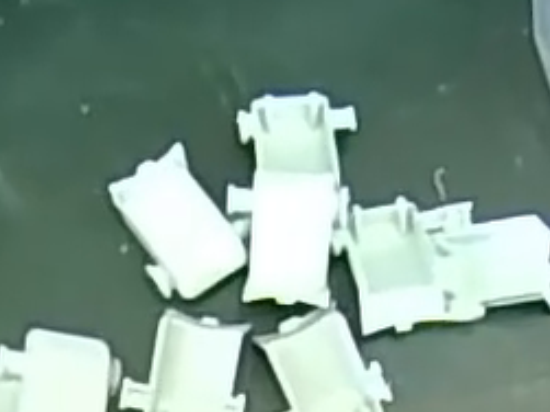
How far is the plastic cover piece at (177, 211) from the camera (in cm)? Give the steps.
Edge pixels: (138, 165), (214, 287)
Real size ≈ 3.6 cm
Apparent size = sqrt((214 - 138)^2 + (287 - 165)^2) = 144 px
Focal length ≈ 1360 px
Distance = focal length * real size / apparent size = 1360 * 3.6 / 144 = 34.0 cm
